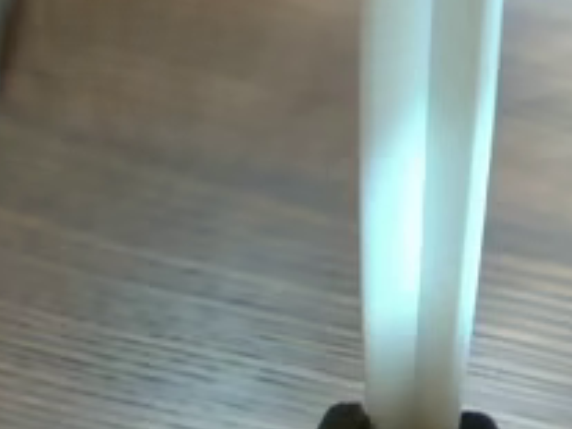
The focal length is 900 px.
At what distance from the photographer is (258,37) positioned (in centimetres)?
18.9

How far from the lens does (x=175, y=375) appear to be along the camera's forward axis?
222 millimetres

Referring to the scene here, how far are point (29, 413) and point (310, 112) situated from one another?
10.2 centimetres

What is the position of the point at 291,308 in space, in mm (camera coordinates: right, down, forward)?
(2, 21, 212)

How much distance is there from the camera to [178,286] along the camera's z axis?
0.21 m

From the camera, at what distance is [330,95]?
19.2 cm

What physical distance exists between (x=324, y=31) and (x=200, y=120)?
3.3cm

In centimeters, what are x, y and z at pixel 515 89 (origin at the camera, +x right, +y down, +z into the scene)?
(4.9, -2.7, 18.7)

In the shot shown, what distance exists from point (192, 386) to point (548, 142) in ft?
0.33

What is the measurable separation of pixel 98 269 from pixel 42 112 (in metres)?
0.04

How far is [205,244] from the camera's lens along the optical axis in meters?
0.21

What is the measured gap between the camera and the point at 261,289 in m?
0.21

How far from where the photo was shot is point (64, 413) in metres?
0.23

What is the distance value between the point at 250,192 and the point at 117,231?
31 millimetres

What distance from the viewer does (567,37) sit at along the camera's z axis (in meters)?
0.18

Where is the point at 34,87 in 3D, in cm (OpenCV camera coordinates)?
(-5.3, -2.8, 19.9)

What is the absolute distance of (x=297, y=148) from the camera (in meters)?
0.20

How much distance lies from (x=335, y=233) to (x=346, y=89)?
0.108 feet
